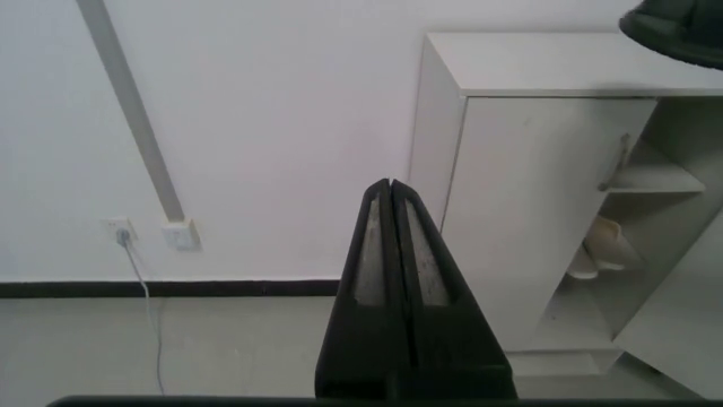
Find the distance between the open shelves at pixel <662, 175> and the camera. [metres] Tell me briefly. Roughly 0.657 metres.
